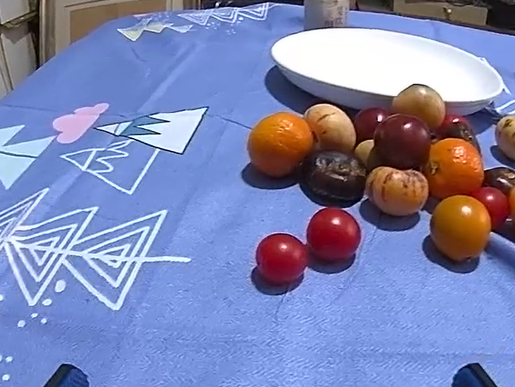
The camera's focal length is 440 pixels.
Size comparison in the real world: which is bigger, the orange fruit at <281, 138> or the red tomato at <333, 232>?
the orange fruit

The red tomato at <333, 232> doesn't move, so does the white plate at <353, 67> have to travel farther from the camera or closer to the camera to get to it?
closer

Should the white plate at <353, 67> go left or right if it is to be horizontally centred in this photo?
left

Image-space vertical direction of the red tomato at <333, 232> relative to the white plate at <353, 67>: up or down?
down

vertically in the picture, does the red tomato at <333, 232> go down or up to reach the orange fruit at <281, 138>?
up

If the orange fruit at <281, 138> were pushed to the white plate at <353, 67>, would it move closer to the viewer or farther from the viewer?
farther

